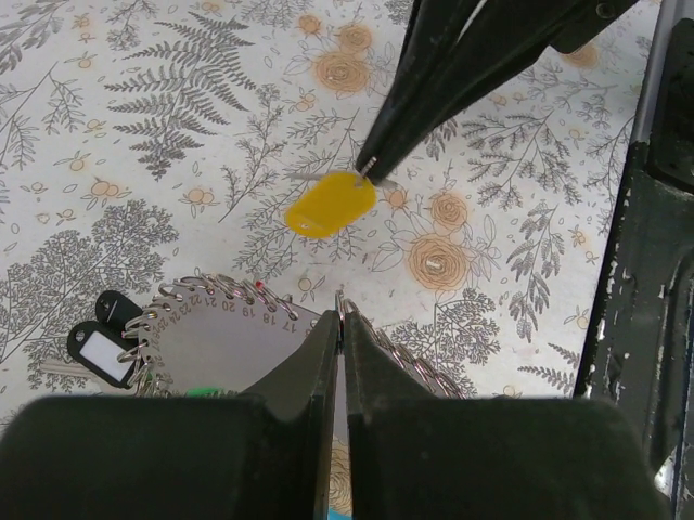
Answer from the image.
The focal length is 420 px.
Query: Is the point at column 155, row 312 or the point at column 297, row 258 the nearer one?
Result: The point at column 155, row 312
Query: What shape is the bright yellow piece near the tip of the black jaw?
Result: It is a flat, elongated shape with rounded corners.
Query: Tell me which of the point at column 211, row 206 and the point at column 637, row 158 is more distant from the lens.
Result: The point at column 637, row 158
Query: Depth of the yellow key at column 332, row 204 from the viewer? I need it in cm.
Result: 14.9 centimetres
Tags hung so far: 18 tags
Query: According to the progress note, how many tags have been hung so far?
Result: So far, 18 tags have been hung.
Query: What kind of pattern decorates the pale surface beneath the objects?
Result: The surface has a printed pattern of flowers, ferns and leaves.
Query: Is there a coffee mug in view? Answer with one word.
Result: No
